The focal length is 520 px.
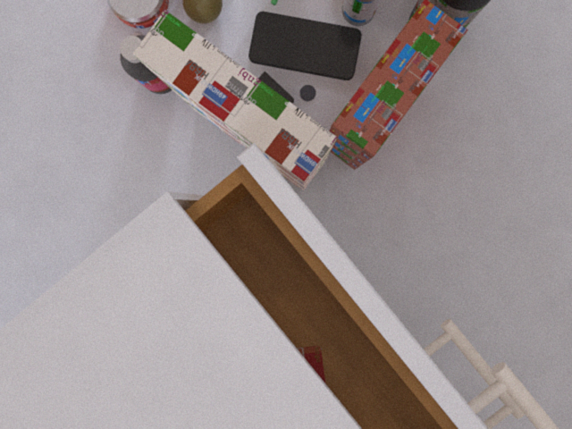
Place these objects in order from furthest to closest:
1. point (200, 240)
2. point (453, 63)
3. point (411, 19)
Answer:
point (453, 63) → point (411, 19) → point (200, 240)

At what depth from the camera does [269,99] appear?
48.0cm

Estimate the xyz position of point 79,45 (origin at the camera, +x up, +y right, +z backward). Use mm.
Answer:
(254, -311, -779)

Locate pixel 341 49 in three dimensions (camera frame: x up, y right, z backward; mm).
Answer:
(241, 82, -759)

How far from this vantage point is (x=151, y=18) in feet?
2.45

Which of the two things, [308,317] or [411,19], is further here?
[411,19]

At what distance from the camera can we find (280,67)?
76.4cm

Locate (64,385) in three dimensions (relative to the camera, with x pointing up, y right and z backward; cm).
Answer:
(-9.1, -11.7, -27.5)

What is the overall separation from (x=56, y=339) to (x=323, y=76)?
1.930 feet

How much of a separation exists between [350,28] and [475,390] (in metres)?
0.56

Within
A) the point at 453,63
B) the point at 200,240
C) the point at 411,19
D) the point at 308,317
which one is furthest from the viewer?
the point at 453,63

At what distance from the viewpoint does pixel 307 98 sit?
0.77 metres

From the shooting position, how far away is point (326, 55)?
76.0cm

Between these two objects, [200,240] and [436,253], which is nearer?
[200,240]

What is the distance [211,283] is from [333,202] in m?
0.52

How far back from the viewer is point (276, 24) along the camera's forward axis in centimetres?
76.1

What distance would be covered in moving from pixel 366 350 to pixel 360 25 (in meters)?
0.53

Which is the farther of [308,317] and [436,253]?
[436,253]

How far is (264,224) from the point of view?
0.39 m

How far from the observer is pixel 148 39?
0.48m

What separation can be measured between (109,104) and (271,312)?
0.52m

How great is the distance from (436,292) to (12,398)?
2.020 feet

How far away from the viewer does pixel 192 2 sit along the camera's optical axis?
71.9 cm
